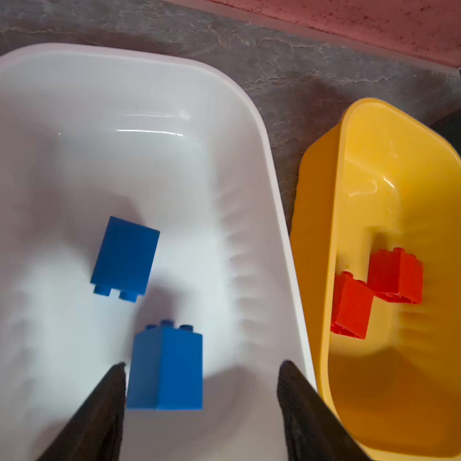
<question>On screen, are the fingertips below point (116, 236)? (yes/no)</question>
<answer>yes</answer>
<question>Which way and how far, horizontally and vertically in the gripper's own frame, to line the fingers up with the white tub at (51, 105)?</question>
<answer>9.0 cm left, 7.1 cm up</answer>
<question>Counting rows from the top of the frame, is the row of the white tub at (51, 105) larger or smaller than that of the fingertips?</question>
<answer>smaller</answer>
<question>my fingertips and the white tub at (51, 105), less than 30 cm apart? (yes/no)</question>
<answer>yes</answer>
